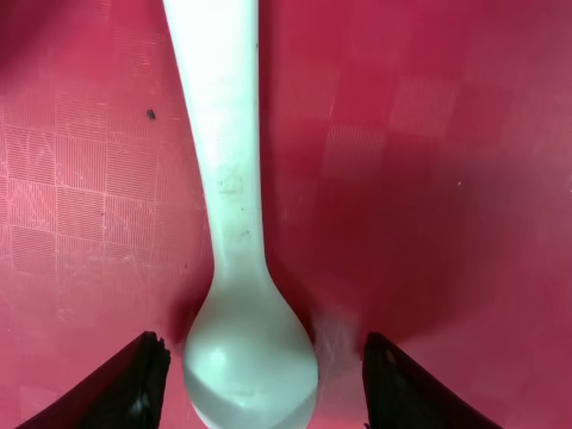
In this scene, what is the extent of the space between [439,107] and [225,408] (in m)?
0.085

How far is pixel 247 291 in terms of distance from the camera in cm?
9.1

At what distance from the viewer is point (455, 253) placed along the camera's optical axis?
0.093 metres

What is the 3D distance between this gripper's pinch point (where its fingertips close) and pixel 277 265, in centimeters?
2.2

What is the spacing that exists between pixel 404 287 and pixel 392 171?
0.096ft

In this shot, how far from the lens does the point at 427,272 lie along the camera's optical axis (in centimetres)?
9.5

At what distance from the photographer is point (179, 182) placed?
0.295 feet

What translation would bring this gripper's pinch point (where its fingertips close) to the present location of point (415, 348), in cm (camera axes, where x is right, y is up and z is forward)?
(3.9, 0.0, 0.6)

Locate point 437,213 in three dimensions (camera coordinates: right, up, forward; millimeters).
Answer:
(35, 0, 91)

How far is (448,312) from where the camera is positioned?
0.098 metres

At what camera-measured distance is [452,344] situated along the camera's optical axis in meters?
0.100

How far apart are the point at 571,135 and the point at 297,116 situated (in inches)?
2.31

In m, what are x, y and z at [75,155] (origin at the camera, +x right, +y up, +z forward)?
(-0.050, 0.014, 0.089)

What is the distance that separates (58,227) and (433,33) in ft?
0.317

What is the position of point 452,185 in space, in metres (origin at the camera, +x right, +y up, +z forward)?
(0.037, 0.007, 0.089)

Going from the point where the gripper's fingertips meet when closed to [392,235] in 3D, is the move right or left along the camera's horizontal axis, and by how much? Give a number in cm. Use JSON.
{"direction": "right", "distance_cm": 3.1}

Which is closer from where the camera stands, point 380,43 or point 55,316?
point 380,43

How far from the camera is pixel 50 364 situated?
0.106m

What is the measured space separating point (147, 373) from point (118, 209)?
0.127 feet

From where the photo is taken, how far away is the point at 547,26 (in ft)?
0.260

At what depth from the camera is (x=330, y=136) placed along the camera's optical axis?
86 mm

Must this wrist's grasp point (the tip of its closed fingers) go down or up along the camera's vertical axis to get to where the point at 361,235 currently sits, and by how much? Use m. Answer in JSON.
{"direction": "up", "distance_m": 0.029}

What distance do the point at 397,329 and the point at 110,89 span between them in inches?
3.53
